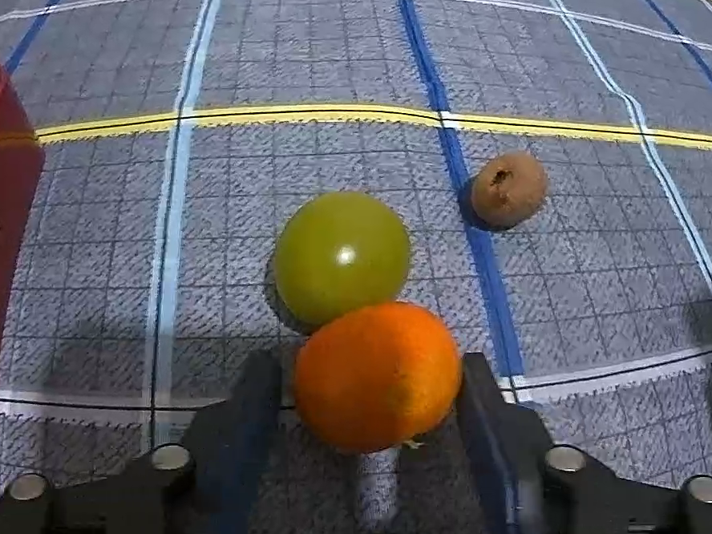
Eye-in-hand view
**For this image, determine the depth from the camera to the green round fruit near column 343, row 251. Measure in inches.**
4.7 inches

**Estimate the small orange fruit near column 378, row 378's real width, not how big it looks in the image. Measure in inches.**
1.5 inches

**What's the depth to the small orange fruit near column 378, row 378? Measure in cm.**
9.6 centimetres

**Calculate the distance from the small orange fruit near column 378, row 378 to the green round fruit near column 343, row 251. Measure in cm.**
3.4 centimetres

